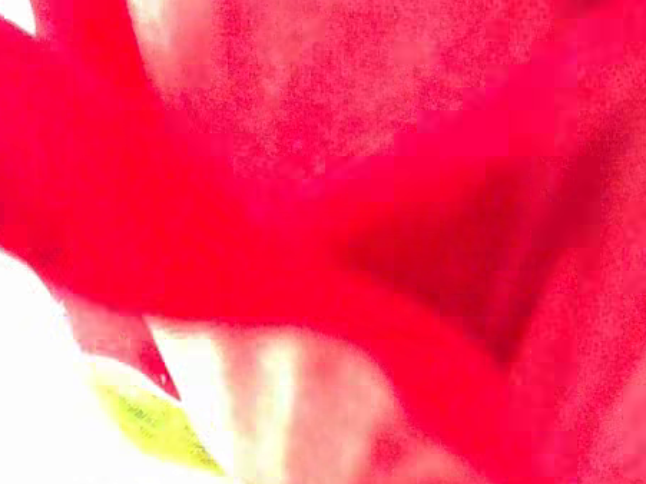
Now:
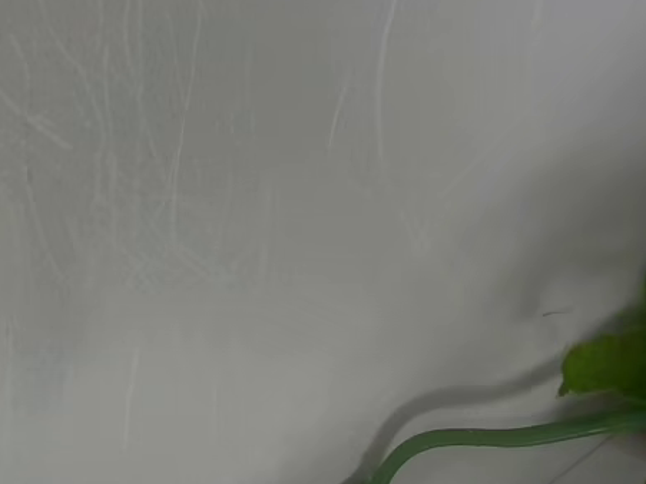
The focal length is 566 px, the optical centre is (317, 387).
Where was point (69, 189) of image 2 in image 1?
out of view
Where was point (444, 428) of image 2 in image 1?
out of view
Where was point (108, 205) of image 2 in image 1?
out of view
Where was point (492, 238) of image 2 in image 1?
out of view
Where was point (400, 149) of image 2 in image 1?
out of view
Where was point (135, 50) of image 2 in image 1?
out of view
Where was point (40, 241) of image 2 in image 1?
out of view
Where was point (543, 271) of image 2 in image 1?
out of view
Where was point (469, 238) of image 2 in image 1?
out of view
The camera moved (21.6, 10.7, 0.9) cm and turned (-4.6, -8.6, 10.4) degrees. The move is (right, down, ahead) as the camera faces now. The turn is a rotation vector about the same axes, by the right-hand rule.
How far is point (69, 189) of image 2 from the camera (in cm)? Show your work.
In image 1: out of view, so can't triangulate
Depth: about 11.9 cm
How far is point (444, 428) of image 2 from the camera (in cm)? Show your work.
In image 1: out of view, so can't triangulate
Depth: about 14.6 cm
